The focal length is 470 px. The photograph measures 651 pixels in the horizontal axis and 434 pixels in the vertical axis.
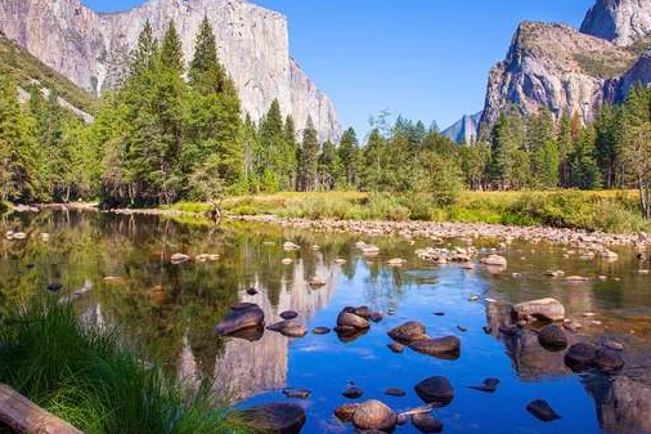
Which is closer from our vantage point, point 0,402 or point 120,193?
point 0,402

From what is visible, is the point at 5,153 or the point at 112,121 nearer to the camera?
the point at 5,153

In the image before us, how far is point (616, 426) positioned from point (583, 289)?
8.21m

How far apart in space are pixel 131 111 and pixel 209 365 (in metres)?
55.0

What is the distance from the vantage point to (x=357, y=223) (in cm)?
3585

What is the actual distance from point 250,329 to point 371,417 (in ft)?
13.9

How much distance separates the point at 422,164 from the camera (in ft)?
128

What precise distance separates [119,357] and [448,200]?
118 ft

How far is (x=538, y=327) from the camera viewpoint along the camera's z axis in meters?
9.91

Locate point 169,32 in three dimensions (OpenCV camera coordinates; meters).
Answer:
(-20.62, -24.26, 60.80)

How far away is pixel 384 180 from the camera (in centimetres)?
4164

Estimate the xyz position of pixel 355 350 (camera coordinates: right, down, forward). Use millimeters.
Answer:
(539, 2402, 8579)

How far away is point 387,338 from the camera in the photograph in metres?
9.37

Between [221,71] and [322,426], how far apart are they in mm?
61937

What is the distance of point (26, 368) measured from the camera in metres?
4.24

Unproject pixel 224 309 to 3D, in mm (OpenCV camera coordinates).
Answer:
(-2338, 2139, 10900)

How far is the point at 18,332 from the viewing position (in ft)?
15.0

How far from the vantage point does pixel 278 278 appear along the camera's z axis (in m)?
14.8

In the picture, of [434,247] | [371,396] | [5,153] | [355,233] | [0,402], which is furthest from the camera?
[5,153]

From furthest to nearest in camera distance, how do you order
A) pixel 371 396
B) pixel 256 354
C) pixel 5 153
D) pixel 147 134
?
pixel 147 134 → pixel 5 153 → pixel 256 354 → pixel 371 396

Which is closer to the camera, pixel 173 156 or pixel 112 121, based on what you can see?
pixel 173 156

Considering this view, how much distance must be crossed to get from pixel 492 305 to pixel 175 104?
46734 millimetres

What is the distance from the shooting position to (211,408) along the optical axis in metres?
4.51
